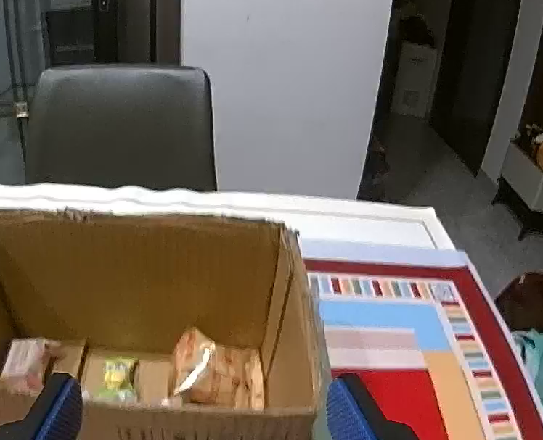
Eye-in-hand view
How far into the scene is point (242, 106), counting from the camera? 51 in.
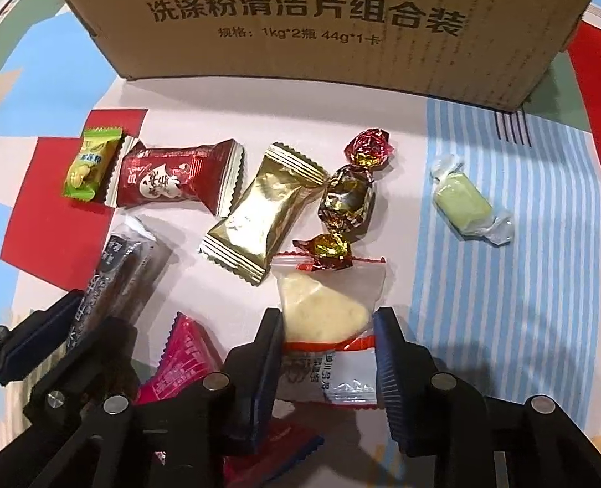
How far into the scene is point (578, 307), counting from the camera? 5 in.
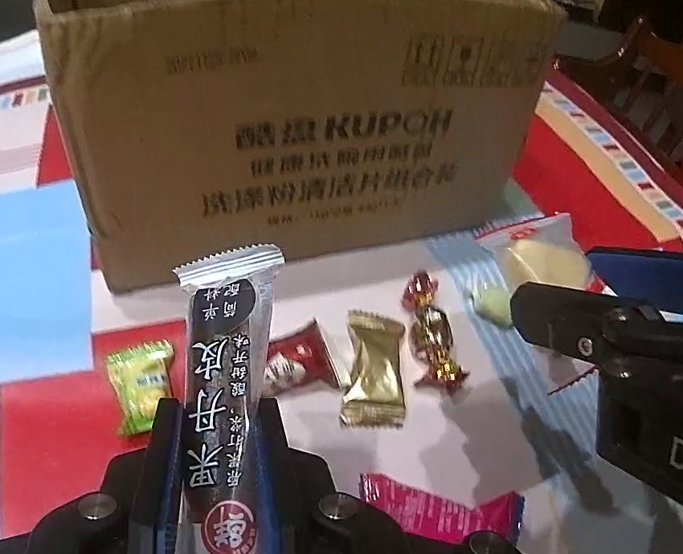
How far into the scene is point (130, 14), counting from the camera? 5 in.
